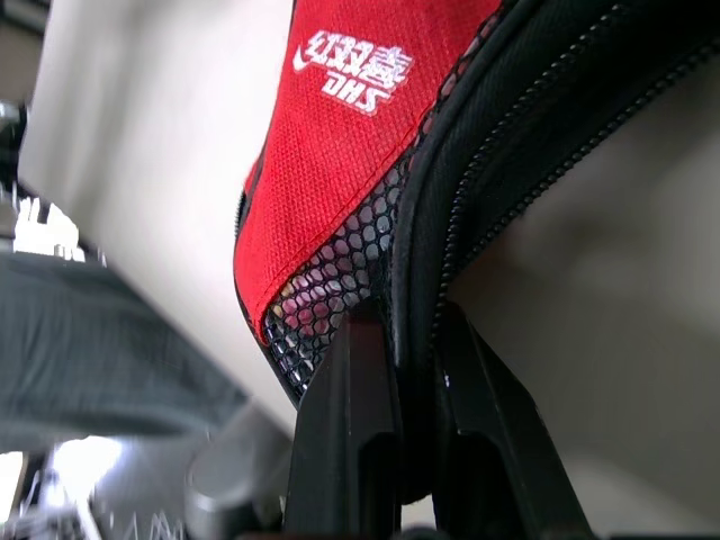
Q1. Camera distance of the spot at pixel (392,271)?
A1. Roughly 7.9 cm from the viewpoint.

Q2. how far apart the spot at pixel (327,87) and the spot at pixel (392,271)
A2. Looks like 5.7 cm.

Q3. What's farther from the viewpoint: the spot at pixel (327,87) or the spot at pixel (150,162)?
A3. That's the spot at pixel (150,162).

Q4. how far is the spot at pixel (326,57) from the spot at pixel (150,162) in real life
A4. 23.1 cm or so.

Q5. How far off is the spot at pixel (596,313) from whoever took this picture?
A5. The depth is 9.9 cm.

